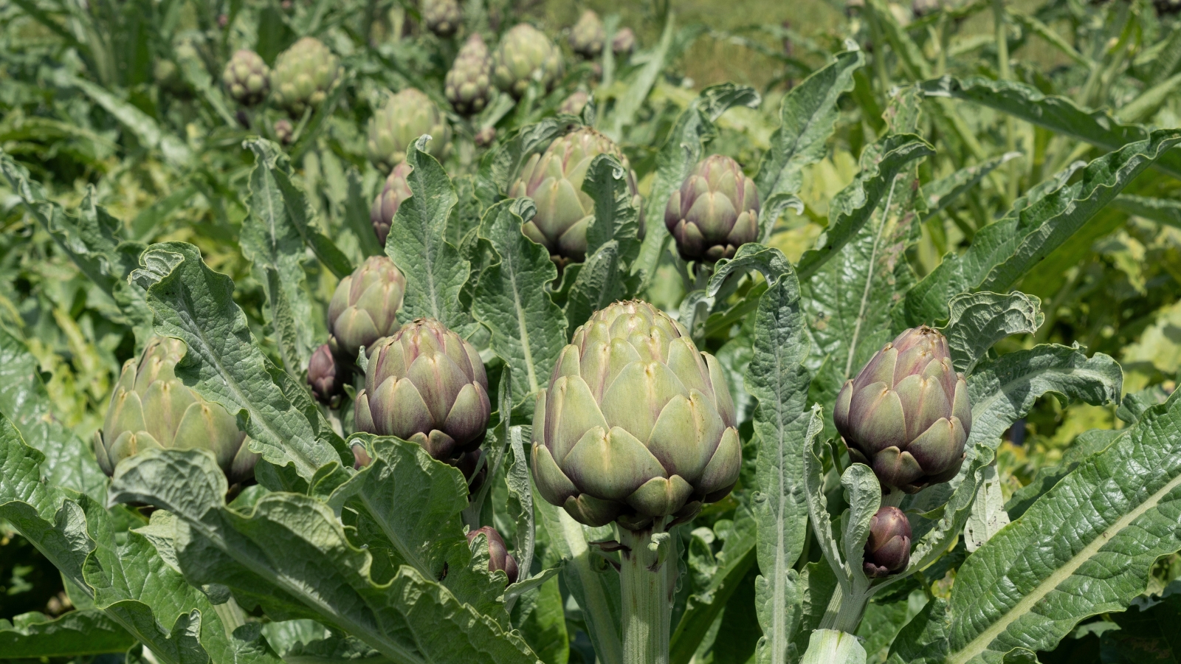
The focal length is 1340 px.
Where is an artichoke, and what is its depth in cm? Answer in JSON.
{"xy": [635, 422], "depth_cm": 63.0}
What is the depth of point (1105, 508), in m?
0.722
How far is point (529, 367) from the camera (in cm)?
81.8
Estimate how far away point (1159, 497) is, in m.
0.714
